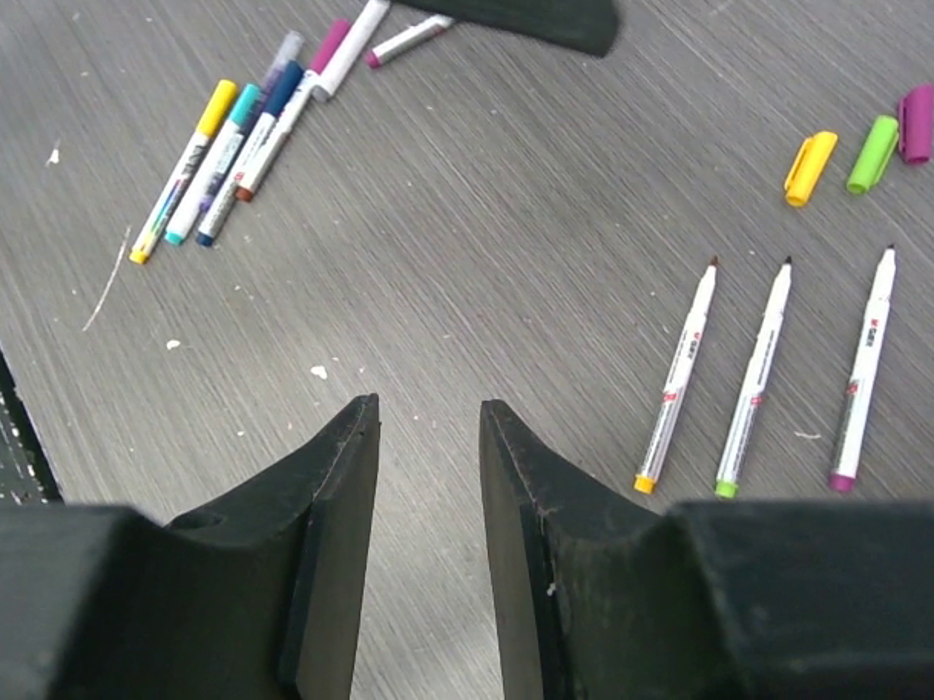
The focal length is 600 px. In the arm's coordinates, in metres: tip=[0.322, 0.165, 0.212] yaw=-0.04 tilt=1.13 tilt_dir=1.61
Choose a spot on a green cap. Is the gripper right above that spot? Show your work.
Green cap: at (882, 138)
Where the gripper would land: (492, 456)
Error right in the picture ≈ 0.215 m
Error up in the picture ≈ 0.165 m
Picture right, in the arm's axes = (cos(yaw), sin(yaw)) = (cos(-0.04), sin(-0.04)) = (0.999, -0.040)
Picture up, in the arm's axes = (-sin(yaw), cos(yaw)) = (0.040, 0.999)
Move = error right · picture right + error up · picture up = 0.215 · (0.999, -0.040) + 0.165 · (0.040, 0.999) = (0.221, 0.156) m
New position = tip + move = (0.322, 0.165) + (0.221, 0.156) = (0.543, 0.321) m
Length of the move = √(0.221² + 0.156²) = 0.271 m
Lined up (within 0.02 m)? 0.271 ≥ 0.02, so no
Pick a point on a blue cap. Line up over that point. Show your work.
Blue cap: at (289, 82)
Where the gripper would land: (492, 456)
Error right in the picture ≈ -0.132 m
Error up in the picture ≈ 0.250 m
Picture right, in the arm's axes = (cos(yaw), sin(yaw)) = (cos(-0.04), sin(-0.04)) = (0.999, -0.040)
Picture up, in the arm's axes = (-sin(yaw), cos(yaw)) = (0.040, 0.999)
Move = error right · picture right + error up · picture up = -0.132 · (0.999, -0.040) + 0.250 · (0.040, 0.999) = (-0.122, 0.255) m
New position = tip + move = (0.322, 0.165) + (-0.122, 0.255) = (0.200, 0.420) m
Length of the move = √((-0.122)² + 0.255²) = 0.283 m
Lined up before moving (within 0.02 m)? 0.283 ≥ 0.02, so no
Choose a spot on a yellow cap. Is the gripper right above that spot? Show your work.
Yellow cap: at (221, 100)
Where the gripper would land: (492, 456)
Error right in the picture ≈ -0.183 m
Error up in the picture ≈ 0.244 m
Picture right, in the arm's axes = (cos(yaw), sin(yaw)) = (cos(-0.04), sin(-0.04)) = (0.999, -0.040)
Picture up, in the arm's axes = (-sin(yaw), cos(yaw)) = (0.040, 0.999)
Move = error right · picture right + error up · picture up = -0.183 · (0.999, -0.040) + 0.244 · (0.040, 0.999) = (-0.173, 0.251) m
New position = tip + move = (0.322, 0.165) + (-0.173, 0.251) = (0.149, 0.416) m
Length of the move = √((-0.173)² + 0.251²) = 0.305 m
Lined up (within 0.02 m)? 0.305 ≥ 0.02, so no
